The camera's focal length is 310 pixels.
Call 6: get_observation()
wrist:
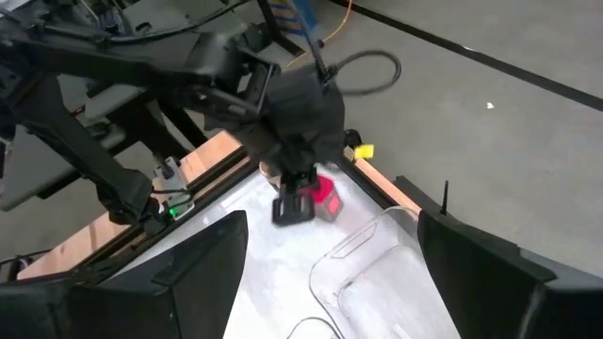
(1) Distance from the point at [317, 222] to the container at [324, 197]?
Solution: Around 80 millimeters.
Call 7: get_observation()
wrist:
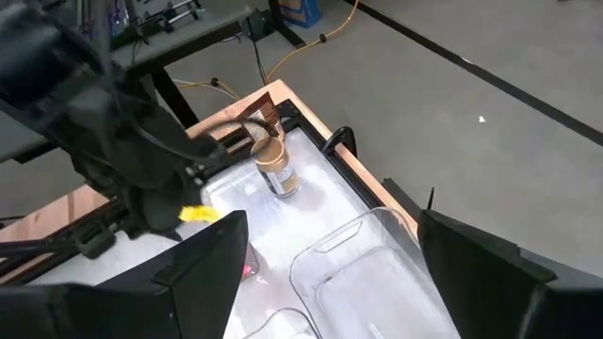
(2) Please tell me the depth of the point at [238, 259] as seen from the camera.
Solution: Depth: 94 millimeters.
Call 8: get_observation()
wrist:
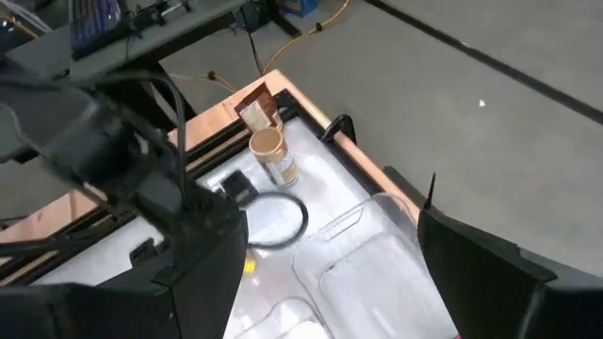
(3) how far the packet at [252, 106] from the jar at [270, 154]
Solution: Approximately 133 millimeters.
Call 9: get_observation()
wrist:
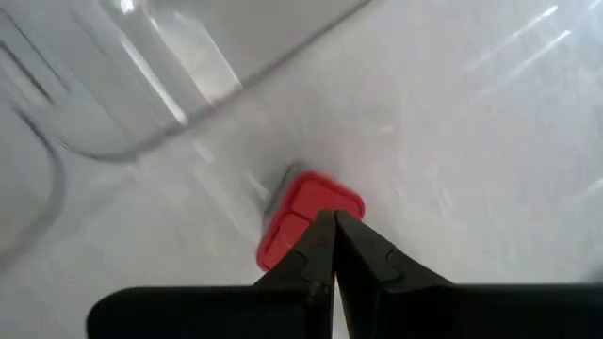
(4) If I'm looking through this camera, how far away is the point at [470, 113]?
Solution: Around 268 millimeters.
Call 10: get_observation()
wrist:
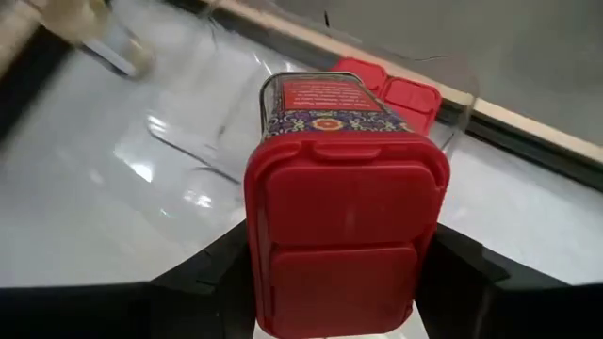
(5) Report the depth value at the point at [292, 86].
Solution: It's roughly 112 millimeters from the lens.
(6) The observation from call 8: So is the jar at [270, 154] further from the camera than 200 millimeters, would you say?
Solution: yes
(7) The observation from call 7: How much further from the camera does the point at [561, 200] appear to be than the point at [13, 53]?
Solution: Roughly 1131 millimeters farther from the camera.
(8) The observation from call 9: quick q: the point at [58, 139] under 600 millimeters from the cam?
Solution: yes
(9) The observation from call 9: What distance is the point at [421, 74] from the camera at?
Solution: I'd say 258 millimeters.
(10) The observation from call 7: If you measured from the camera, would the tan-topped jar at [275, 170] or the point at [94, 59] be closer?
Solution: The point at [94, 59].
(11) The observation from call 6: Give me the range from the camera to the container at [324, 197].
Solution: The camera is 499 millimeters from the container at [324, 197].
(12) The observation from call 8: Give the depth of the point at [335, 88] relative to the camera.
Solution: Close to 1993 millimeters.
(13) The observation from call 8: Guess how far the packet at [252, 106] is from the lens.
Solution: Estimated at 585 millimeters.
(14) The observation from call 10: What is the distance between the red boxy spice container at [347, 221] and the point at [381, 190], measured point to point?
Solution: It comes to 11 millimeters.
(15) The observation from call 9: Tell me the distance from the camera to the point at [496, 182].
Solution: That's 278 millimeters.
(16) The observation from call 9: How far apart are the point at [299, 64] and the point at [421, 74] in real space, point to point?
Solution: approx 104 millimeters
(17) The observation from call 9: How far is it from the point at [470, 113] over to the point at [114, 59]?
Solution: It comes to 294 millimeters.
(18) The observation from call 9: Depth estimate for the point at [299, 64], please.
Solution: About 246 millimeters from the camera.
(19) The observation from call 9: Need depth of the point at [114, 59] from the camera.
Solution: The camera is 230 millimeters from the point at [114, 59].
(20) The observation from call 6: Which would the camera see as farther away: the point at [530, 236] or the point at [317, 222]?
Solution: The farther one is the point at [530, 236].
